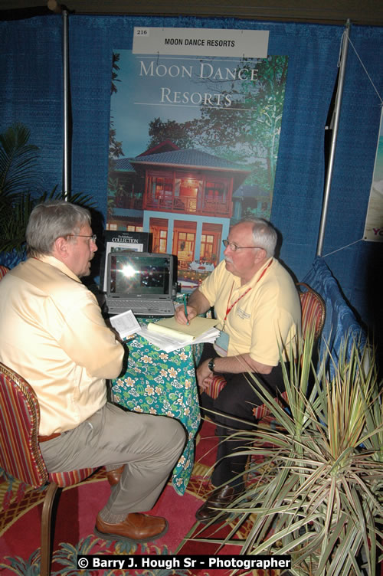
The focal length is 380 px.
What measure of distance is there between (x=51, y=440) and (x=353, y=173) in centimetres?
275

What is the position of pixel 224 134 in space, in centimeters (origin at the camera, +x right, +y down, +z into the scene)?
(26, -120, 297)

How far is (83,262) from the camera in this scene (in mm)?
1626

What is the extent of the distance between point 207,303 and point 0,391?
140cm

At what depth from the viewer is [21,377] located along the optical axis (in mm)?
1203

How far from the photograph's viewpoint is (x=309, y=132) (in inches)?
114

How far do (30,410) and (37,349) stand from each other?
7.8 inches

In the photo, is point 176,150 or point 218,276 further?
point 176,150

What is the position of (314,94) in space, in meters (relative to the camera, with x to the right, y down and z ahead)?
(0.92, -1.44, 2.84)

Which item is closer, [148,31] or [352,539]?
[352,539]

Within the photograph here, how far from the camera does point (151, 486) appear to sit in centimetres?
163

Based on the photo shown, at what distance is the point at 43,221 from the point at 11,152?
1.89 m

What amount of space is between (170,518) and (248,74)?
2940 millimetres

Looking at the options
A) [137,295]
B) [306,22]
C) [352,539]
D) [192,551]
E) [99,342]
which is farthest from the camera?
[306,22]

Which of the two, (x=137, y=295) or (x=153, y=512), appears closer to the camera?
(x=153, y=512)

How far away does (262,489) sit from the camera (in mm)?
1140

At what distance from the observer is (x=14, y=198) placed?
3156 mm

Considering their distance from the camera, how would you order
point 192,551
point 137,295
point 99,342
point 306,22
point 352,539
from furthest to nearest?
point 306,22 > point 137,295 > point 192,551 > point 99,342 > point 352,539

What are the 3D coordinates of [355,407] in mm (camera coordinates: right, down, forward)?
(454, 329, 1055)

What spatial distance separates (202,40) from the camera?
286 centimetres

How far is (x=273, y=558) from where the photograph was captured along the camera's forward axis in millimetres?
1063

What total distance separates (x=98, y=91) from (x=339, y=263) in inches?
93.9

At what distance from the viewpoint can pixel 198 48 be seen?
2873 mm
